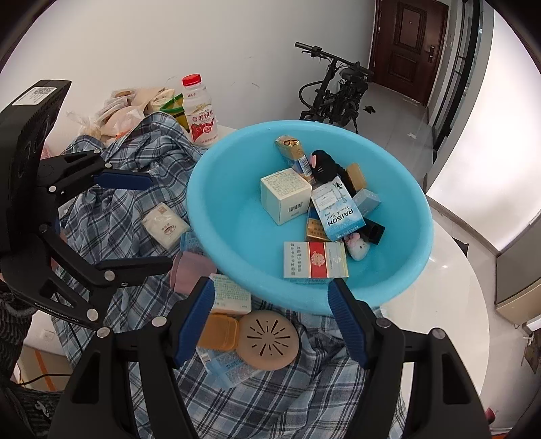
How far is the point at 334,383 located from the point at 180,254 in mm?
267

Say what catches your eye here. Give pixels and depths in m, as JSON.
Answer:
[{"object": "round tan disc", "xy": [269, 339], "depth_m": 0.222}, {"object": "orange case", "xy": [218, 331], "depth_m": 0.203}]

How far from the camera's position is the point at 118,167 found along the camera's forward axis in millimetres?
350

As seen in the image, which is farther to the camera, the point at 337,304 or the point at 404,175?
the point at 404,175

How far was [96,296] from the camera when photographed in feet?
0.273

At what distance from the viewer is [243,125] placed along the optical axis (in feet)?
3.936

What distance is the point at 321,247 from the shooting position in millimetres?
284

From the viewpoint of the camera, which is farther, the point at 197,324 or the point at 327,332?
the point at 327,332

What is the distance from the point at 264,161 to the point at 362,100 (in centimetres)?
286.6

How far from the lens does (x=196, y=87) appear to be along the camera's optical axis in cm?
34.3

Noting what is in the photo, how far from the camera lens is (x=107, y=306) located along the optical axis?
0.282 feet

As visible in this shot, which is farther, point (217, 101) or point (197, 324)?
point (217, 101)

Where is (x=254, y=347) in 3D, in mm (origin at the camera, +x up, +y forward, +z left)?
(-137, 207, 17)

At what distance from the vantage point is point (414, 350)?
0.057 meters

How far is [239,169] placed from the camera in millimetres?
306

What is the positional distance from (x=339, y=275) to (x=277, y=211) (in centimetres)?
12.8

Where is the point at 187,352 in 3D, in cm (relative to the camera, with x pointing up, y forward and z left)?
(-5.0, 6.7, 3.3)

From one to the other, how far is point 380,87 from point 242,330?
410.8cm
